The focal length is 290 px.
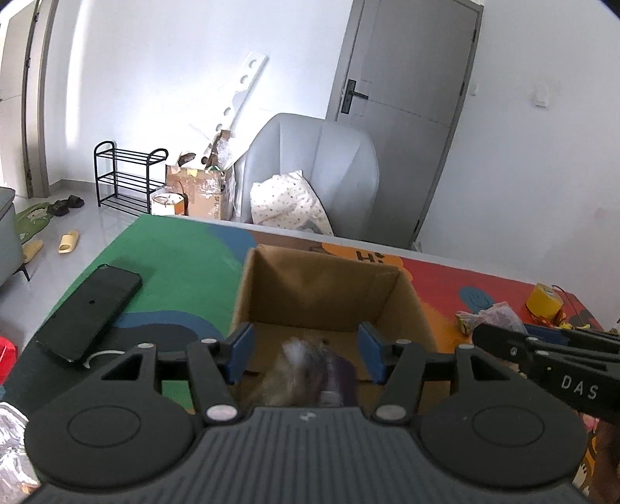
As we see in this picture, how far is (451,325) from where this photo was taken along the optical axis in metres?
0.394

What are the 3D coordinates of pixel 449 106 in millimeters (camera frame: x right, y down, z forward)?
(980, -1057, 1608)

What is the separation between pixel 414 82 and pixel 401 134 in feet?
1.274

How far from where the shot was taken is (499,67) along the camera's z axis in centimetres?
110.8

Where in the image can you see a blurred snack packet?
[310,372]

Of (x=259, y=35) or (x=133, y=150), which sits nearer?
(x=259, y=35)

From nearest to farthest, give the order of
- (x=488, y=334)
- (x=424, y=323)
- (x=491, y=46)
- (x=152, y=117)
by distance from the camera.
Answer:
(x=488, y=334) < (x=424, y=323) < (x=491, y=46) < (x=152, y=117)

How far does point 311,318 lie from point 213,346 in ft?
0.742

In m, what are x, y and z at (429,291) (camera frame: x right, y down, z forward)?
(0.209, 0.053, 0.461)

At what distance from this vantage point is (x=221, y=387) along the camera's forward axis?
7.1 cm

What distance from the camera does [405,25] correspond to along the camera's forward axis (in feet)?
4.371

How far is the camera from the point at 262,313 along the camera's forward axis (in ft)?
1.029

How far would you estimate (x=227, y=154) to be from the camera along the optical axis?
1683mm

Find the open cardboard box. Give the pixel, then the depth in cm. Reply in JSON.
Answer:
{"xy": [326, 287], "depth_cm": 29.9}

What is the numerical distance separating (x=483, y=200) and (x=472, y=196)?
119 millimetres

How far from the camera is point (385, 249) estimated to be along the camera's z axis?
55.7 centimetres

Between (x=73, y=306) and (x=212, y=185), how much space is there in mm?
1520

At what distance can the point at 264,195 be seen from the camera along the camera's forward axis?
2.988ft

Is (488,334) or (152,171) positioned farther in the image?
(152,171)
